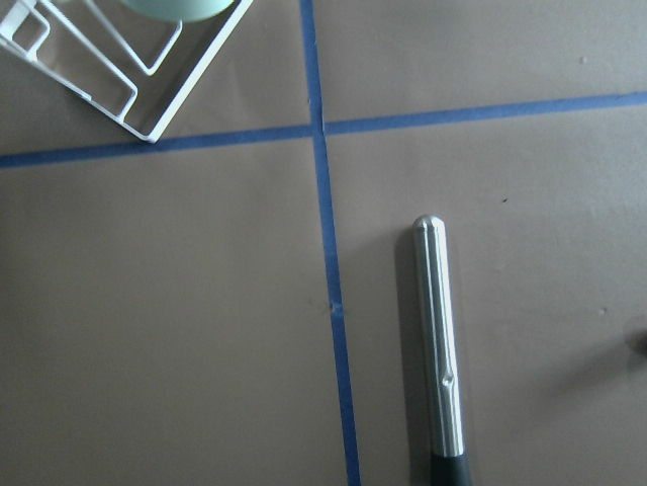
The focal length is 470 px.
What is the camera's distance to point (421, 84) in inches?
13.97

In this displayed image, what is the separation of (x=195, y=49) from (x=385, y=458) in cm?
33.9

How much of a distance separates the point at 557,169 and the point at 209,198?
26.5cm

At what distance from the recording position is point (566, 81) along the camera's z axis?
35.8 cm

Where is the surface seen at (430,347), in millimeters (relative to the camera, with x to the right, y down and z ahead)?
(78, 75, 345)

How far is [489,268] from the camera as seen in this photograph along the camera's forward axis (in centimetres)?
36.0

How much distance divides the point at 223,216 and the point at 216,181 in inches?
1.03

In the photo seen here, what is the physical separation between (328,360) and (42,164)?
25.7 centimetres

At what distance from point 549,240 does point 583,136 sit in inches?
3.31

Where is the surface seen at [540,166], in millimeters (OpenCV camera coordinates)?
(165, -60, 359)

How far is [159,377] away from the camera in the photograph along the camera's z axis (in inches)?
13.92

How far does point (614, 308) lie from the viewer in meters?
0.363

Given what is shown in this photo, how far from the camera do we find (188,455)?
0.356 m

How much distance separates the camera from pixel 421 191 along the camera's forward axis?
35.7cm

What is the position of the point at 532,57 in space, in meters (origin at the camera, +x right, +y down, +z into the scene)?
(0.158, -0.143, 0.357)

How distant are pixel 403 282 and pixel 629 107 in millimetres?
220

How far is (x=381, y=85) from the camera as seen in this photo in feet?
1.161

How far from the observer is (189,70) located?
0.347 m
